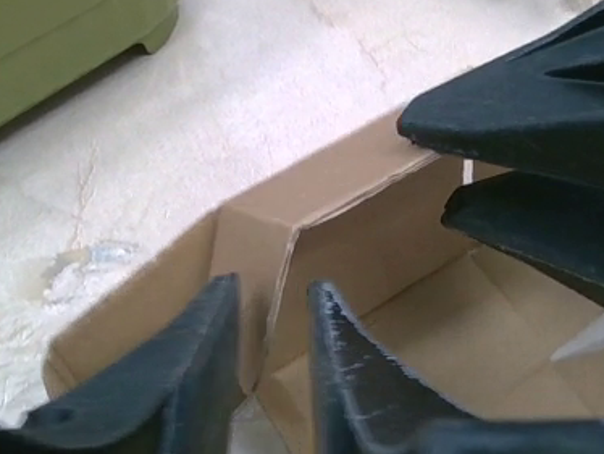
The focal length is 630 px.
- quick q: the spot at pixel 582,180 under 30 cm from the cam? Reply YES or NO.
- YES
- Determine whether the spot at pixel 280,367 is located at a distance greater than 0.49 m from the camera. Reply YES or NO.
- NO
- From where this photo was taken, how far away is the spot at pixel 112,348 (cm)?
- 17.5 cm
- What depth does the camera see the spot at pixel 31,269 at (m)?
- 0.289 m
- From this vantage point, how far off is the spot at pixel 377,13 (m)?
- 0.375 m
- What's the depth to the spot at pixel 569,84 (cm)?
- 13.0 cm
